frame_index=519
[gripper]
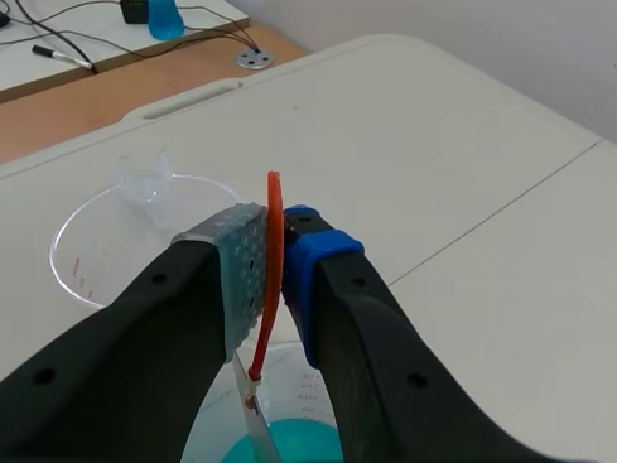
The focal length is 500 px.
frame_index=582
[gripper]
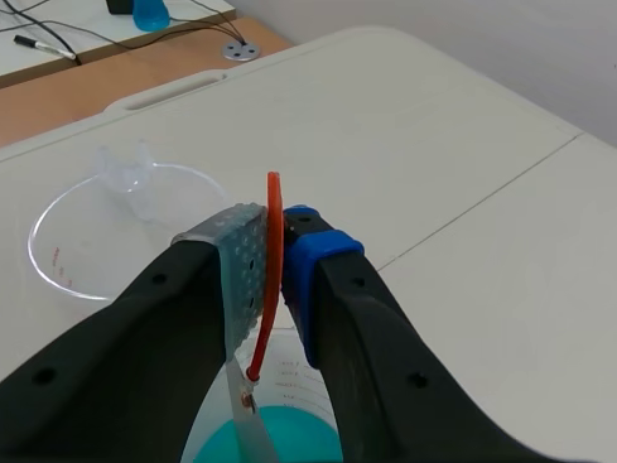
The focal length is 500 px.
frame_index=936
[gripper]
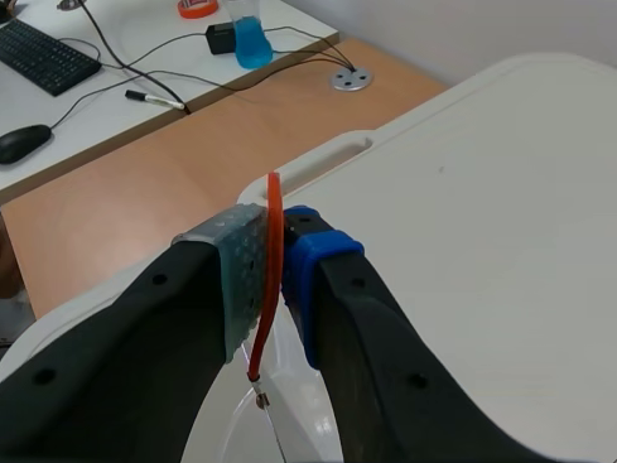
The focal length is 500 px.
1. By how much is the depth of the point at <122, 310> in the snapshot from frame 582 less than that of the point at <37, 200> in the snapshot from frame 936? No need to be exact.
69 centimetres
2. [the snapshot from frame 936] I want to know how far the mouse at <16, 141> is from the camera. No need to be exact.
83 centimetres
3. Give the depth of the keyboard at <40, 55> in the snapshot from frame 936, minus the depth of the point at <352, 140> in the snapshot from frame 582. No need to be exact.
63 centimetres
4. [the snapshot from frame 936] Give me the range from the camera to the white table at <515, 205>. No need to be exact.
34 centimetres
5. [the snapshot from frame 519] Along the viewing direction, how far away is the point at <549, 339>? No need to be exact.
30 centimetres
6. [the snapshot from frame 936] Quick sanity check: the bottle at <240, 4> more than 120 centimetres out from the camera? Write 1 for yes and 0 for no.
0
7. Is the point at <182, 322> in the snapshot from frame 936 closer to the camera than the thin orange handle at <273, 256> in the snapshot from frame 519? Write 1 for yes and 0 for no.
1
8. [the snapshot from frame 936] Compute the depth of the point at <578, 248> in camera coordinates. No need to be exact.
31 centimetres
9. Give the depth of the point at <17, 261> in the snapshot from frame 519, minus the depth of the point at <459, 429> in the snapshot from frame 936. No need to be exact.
28 centimetres
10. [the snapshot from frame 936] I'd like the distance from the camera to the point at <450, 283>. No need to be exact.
31 centimetres
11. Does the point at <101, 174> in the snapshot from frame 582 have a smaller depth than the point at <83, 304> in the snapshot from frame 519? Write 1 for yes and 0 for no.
1
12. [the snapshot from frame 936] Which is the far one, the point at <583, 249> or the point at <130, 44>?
the point at <130, 44>
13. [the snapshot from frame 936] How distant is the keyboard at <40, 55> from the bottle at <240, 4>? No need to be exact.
51 centimetres
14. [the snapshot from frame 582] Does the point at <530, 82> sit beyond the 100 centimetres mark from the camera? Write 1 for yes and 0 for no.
0
